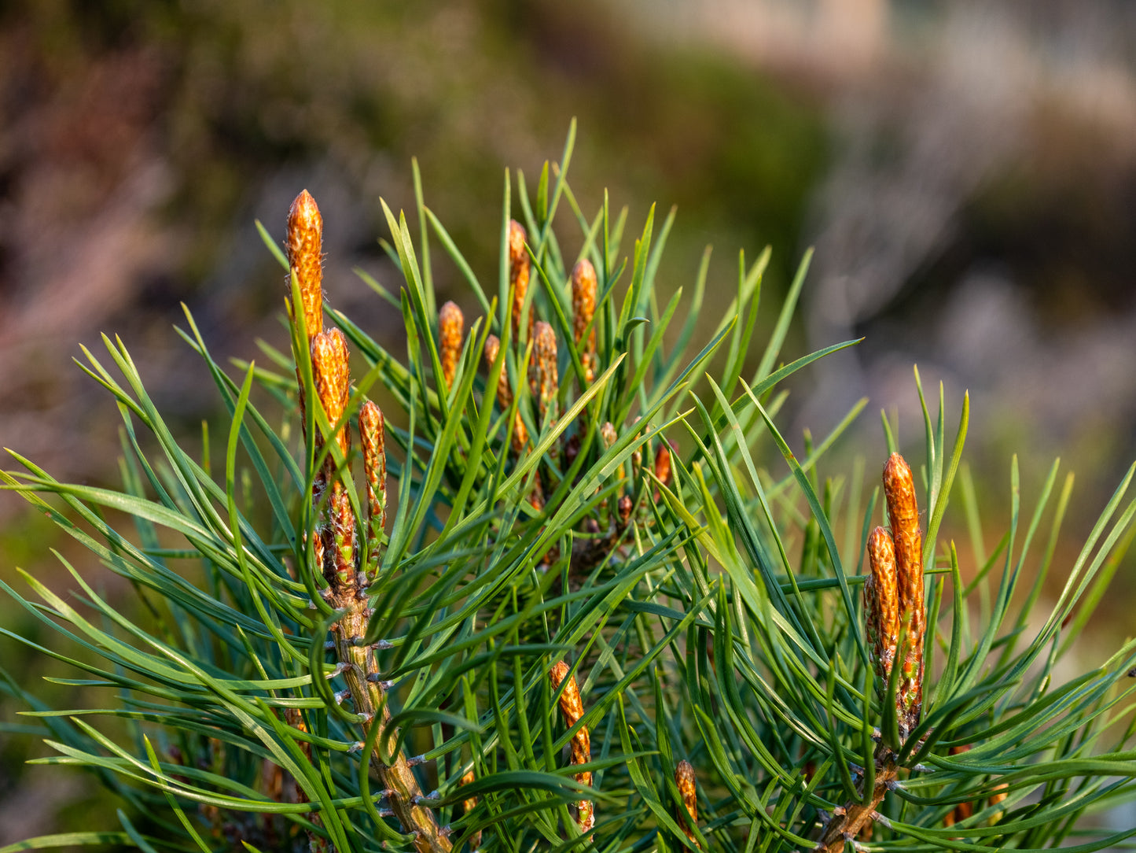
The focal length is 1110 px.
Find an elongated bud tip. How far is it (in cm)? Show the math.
Location: (882, 604)
Opposite edges: (880, 528), (884, 689)
Apparent span = sqrt((884 - 880)^2 + (689 - 528)^2) = 161 px
True span: about 2.3 cm
Distance from the camera = focal length * true span / apparent span = 1110 * 2.3 / 161 = 15.9 cm
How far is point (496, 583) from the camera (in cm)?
16.2
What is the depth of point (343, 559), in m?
0.161
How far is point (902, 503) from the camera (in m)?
0.155
